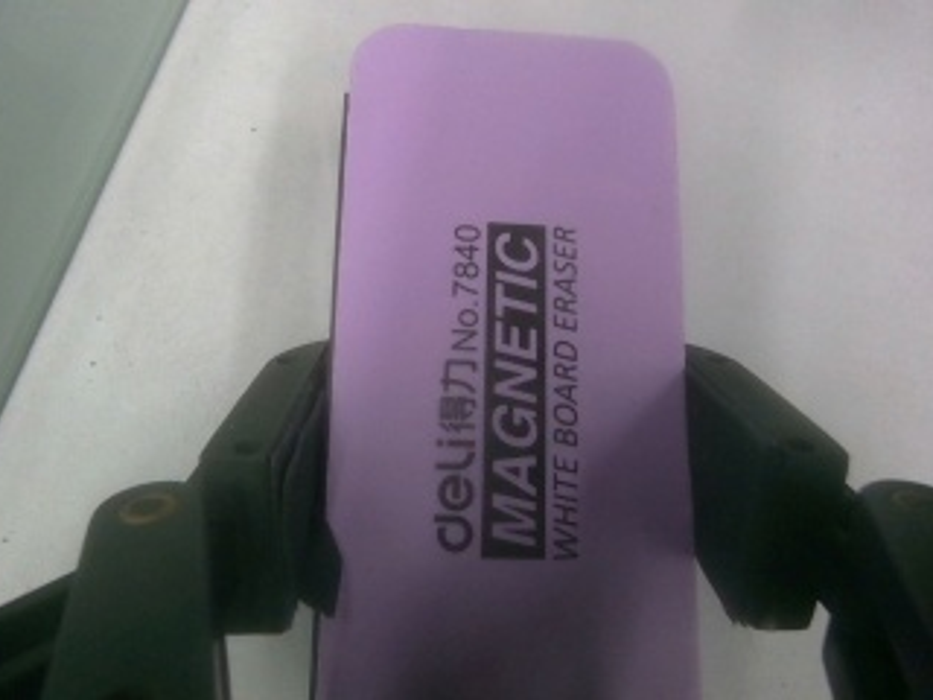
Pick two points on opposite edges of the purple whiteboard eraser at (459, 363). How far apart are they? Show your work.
Physical size ≈ 4.3 cm
Edge pixels: (333, 363), (680, 363)
Size in pixels = 680 - 333 = 347 px
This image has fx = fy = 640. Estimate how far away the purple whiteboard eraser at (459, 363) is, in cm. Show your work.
Depth = focal length · physical size / size in pixels = 640 · 4.3 / 347 = 7.9 cm
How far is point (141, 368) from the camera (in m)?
0.111
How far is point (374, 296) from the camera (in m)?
0.077
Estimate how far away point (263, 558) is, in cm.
6.6
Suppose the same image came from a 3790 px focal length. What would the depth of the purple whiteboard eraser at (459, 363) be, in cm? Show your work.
Depth = focal length · physical size / size in pixels = 3790 · 4.3 / 347 = 47.0 cm
